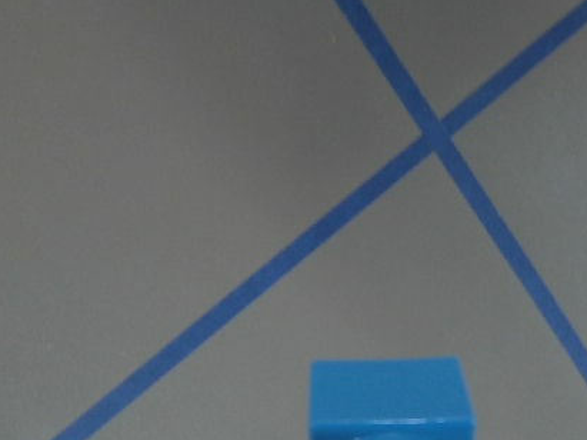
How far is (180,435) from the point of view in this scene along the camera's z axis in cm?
30.8

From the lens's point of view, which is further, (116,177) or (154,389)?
(154,389)

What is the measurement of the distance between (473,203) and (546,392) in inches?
4.55

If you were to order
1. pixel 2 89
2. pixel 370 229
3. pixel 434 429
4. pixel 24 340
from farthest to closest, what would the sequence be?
pixel 370 229 > pixel 24 340 > pixel 2 89 > pixel 434 429

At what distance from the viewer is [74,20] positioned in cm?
26.2

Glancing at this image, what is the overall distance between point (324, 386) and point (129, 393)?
0.174 metres

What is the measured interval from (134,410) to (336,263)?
0.362 ft

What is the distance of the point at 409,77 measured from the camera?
29.7 centimetres

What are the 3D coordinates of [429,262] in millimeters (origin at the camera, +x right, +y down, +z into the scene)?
(66, 20, 318)

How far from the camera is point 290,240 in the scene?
30.0 centimetres

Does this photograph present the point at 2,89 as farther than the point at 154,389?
No

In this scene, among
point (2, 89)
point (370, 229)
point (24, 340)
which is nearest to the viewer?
point (2, 89)

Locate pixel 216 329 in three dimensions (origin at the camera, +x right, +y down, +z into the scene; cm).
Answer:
(-3.4, 4.9, 30.0)

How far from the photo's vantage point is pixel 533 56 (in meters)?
0.308

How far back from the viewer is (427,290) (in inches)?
12.64

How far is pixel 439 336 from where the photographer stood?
12.89 inches

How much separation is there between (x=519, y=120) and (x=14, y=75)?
22.1 centimetres

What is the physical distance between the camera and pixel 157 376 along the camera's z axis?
0.299 meters

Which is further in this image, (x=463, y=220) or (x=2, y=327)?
(x=463, y=220)

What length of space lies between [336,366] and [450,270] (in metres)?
0.182

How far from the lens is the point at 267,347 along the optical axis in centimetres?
30.9

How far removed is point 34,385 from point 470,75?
0.771ft

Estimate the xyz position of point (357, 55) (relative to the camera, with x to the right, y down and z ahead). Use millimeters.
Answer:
(28, -73, 290)
